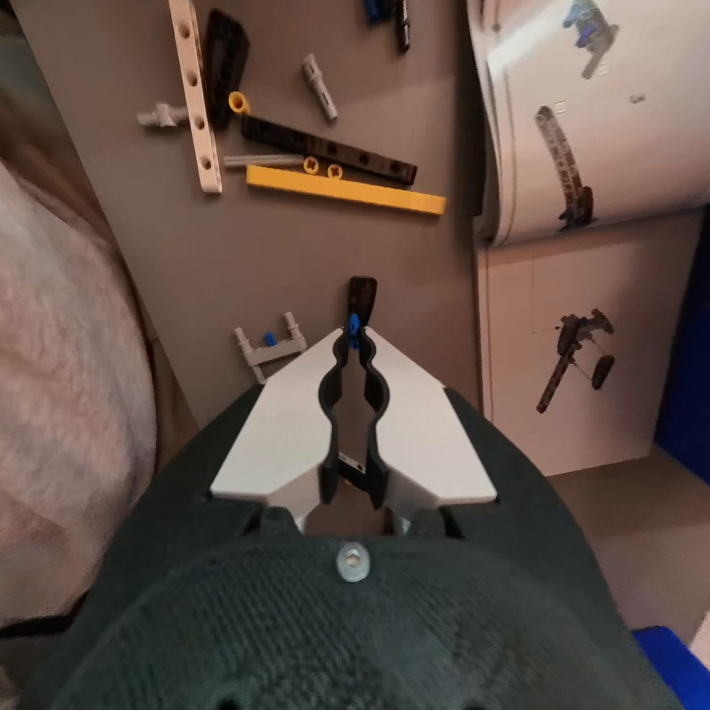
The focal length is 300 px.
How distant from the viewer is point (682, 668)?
0.29m

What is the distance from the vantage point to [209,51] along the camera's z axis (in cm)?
13.0

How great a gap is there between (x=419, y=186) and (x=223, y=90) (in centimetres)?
10.2

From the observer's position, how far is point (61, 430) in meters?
0.15

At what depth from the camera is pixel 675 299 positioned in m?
0.18

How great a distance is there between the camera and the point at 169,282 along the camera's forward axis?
17.0 cm

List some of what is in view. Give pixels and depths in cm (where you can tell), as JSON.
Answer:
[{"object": "long black beam", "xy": [330, 148], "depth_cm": 14.7}, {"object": "yellow beam", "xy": [345, 190], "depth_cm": 15.1}, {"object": "white beam", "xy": [194, 96], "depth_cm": 13.4}, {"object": "small blue pin", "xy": [353, 329]}, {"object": "black panel", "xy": [226, 61], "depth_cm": 13.1}]

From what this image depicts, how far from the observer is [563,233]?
0.551 ft

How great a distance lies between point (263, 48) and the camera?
0.445ft

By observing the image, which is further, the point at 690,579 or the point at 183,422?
the point at 690,579

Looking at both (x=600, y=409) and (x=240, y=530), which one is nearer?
(x=240, y=530)

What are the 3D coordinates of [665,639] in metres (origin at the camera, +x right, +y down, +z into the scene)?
(0.328, 0.301, 0.315)

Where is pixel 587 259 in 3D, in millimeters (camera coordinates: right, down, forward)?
(136, -55, 174)

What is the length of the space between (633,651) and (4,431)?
0.700ft

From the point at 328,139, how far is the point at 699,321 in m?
0.24

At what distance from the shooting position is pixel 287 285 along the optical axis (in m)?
0.17

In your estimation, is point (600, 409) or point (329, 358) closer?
point (329, 358)

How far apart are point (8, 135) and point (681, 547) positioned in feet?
1.99
